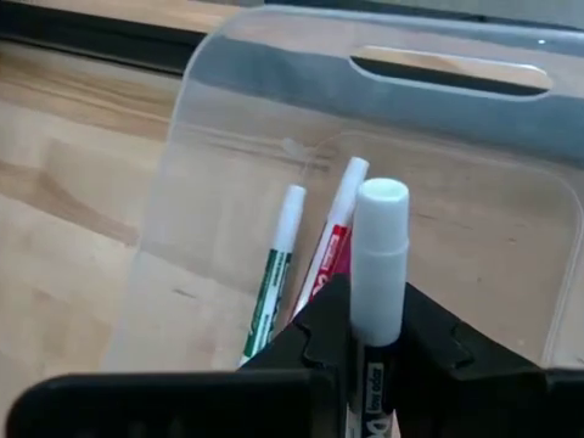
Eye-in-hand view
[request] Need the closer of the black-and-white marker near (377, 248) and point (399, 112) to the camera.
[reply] The black-and-white marker near (377, 248).
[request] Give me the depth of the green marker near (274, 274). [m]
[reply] Approx. 0.174 meters.
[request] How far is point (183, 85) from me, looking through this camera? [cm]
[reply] Approx. 20.5 centimeters.
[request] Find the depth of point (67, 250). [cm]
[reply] Approx. 24.3 centimeters.
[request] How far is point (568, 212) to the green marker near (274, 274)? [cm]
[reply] Approx. 12.2 centimeters.
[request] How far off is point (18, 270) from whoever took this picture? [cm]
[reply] Approx. 25.7 centimeters.
